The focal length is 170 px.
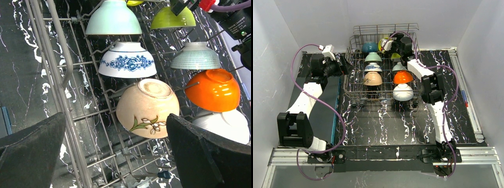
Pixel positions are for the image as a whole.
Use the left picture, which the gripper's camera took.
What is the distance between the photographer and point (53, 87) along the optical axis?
330 millimetres

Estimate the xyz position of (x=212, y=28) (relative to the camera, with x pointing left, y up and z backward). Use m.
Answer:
(-0.357, 0.267, -0.707)

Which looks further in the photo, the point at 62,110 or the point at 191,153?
the point at 62,110

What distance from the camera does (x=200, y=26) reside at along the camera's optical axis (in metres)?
0.664

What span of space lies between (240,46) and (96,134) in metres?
0.324

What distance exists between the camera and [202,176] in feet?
0.286

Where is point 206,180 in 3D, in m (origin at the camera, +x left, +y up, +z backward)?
(-0.040, -0.042, -0.084)

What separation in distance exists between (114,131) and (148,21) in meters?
0.353

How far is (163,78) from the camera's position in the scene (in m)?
0.492

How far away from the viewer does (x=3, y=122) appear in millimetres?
240

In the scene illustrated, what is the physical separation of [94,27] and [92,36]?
0.094m

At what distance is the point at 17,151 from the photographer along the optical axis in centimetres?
7.5

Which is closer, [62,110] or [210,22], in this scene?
[62,110]

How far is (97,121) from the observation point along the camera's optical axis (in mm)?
359

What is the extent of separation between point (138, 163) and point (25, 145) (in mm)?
336

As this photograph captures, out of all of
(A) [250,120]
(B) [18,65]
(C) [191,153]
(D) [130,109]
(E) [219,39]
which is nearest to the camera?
(C) [191,153]
